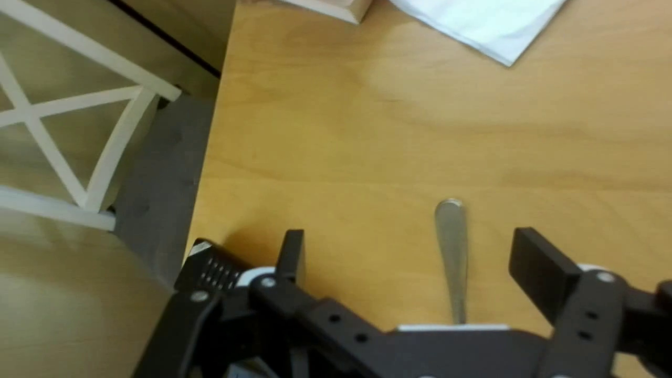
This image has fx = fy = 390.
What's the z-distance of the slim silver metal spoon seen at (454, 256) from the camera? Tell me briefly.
Estimated at 28.3 cm.
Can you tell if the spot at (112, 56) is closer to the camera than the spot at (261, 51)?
no
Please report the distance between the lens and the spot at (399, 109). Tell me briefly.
33.2 cm.
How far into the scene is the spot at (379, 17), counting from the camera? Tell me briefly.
Approximately 36.7 cm.
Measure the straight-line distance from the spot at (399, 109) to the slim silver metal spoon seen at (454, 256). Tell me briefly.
That's roughly 13.3 cm.
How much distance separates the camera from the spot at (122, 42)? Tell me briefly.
I'd estimate 93.5 cm.
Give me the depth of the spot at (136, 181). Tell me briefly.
The camera is 81.5 cm from the spot at (136, 181).
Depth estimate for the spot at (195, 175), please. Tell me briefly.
Roughly 74.9 cm from the viewpoint.
